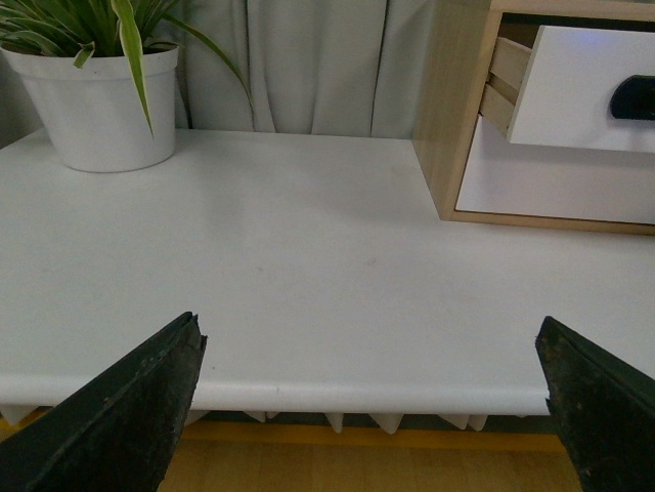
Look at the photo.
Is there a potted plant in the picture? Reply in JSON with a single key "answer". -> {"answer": "yes"}
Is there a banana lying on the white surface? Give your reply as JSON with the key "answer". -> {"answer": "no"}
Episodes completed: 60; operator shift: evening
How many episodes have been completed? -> 60 episodes
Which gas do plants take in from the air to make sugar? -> Carbon dioxide
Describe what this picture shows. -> A mostly bare white tabletop with a leafy plant in a white pot at the back left, a wooden unit with white drawers at the back right, a pale curtain behind, and two dark gripper fingers in the foreground.
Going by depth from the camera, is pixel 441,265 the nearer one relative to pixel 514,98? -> No
